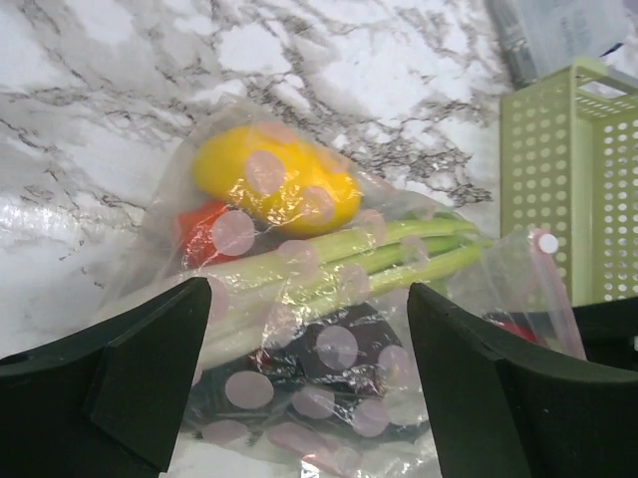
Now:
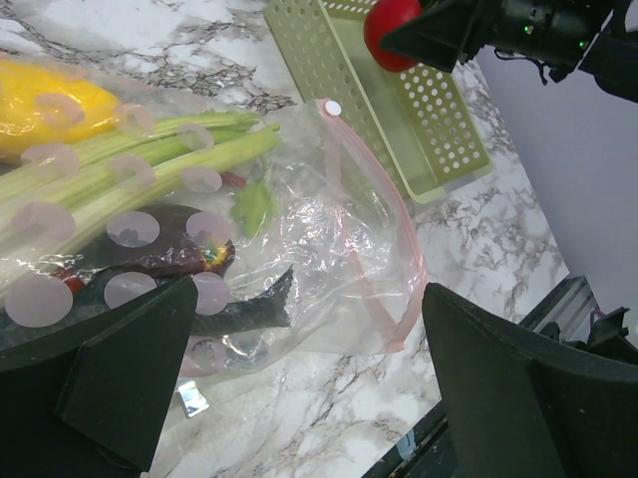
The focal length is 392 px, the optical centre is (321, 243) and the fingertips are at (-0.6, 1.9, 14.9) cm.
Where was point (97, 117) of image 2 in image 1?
[342, 215]
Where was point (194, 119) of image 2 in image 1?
[418, 228]
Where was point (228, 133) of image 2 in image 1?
[440, 244]
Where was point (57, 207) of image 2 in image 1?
[288, 307]
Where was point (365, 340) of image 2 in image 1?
out of view
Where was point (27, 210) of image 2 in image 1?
[267, 308]
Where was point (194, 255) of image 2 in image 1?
[375, 386]
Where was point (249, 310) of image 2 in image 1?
[395, 440]
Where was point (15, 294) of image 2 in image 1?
[234, 376]
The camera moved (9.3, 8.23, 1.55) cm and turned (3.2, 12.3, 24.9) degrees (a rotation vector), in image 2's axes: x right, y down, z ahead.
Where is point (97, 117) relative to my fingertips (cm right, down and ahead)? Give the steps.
Match in image 1: (342, 215)
Lens distortion: small
Corrected for the turn = (342, 215) rotated by (-3.2, -12.3, -24.9) degrees = (251, 248)
Disparity in x = 251 - 97 = 154 px
Pixels from centre = 251 - 321 = -70 px
Depth = (focal length × move right - pixels from centre × move ahead) / disparity = (392 × 9.3 - (-70) × 1.55) / 154 = (3645.6 - (-108.5)) / 154 = 3754.1 / 154 = 24.4 cm
Right of the camera ≈ -14.2 cm
Down from the camera ≈ -8.0 cm
Offset = (right, down, depth) - fingertips = (-14.2, -8.0, 24.4) - (-0.6, 1.9, 14.9) = (-13.6, -9.9, 9.5) cm
Between the fingers? no
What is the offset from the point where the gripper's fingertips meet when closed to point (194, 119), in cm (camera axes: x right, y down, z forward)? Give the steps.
Match in image 1: (418, 228)
Lens distortion: small
Corrected for the turn = (418, 228) rotated by (-3.2, -12.3, -24.9) degrees = (324, 229)
Disparity in x = 324 - 194 = 130 px
Pixels from centre = 324 - 321 = 3 px
Depth = (focal length × move right - pixels from centre × move ahead) / disparity = (392 × 9.3 - 3 × 1.55) / 130 = (3645.6 - 4.65) / 130 = 3640.95 / 130 = 28.0 cm
Right of the camera = (x - centre x) × depth / focal length = (194 - 321) × 28.0 / 392 = -9.1 cm
Down from the camera = (y - centre y) × depth / focal length = (119 - 243) × 28.0 / 392 = -8.9 cm
Offset = (right, down, depth) - fingertips = (-9.1, -8.9, 28.0) - (-0.6, 1.9, 14.9) = (-8.5, -10.8, 13.1) cm
Between the fingers? no
